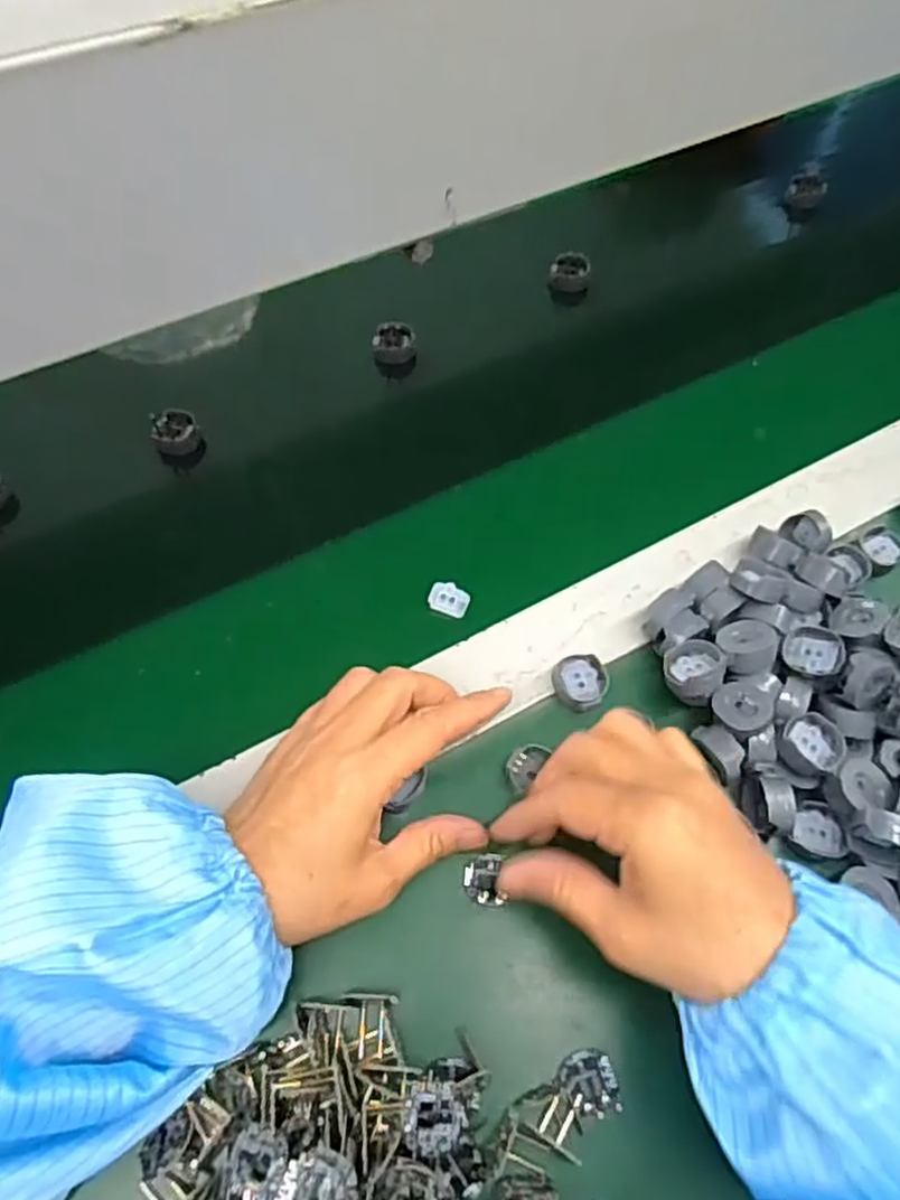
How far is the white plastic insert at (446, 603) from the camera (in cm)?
43.4
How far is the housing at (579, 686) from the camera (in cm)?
40.3
